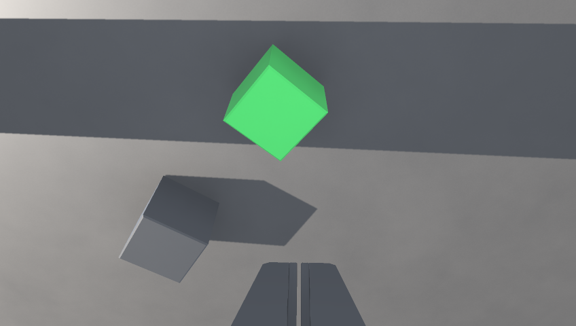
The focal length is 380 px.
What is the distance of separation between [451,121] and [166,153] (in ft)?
0.591

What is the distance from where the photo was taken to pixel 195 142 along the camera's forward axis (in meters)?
0.245

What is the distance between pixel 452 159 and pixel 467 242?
0.252 ft

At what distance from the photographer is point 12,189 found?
0.878ft

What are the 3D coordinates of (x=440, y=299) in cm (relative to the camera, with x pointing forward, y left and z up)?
(32.1, -12.8, -11.4)

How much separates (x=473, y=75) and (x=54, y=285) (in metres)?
0.353

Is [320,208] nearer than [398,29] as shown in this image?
No

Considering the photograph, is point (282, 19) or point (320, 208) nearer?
point (282, 19)

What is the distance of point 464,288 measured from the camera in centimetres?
31.4

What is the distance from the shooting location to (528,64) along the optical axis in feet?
0.704

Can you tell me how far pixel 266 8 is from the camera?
7.93 inches

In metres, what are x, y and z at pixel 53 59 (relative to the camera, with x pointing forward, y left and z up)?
(0.218, 0.133, 0.059)

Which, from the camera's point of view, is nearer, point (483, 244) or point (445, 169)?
point (445, 169)

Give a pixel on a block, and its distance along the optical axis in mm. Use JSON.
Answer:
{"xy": [276, 104], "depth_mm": 189}

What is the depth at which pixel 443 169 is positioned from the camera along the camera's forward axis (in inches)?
9.95

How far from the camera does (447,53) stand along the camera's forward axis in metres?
0.212

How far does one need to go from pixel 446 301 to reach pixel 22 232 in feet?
1.122

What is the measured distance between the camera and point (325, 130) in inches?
9.40
